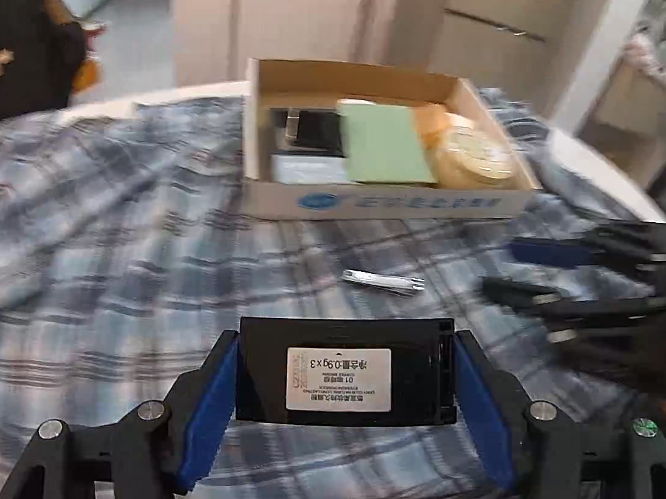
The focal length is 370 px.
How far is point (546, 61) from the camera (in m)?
1.212
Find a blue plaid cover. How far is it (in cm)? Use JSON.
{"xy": [103, 218], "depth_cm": 23.9}
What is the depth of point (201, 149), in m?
0.303
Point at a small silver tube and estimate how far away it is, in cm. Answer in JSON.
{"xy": [382, 282], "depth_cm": 24.7}
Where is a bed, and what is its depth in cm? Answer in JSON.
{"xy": [73, 267], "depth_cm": 20.8}
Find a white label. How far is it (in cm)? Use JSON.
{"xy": [343, 371], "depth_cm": 10.8}
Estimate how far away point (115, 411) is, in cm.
15.5
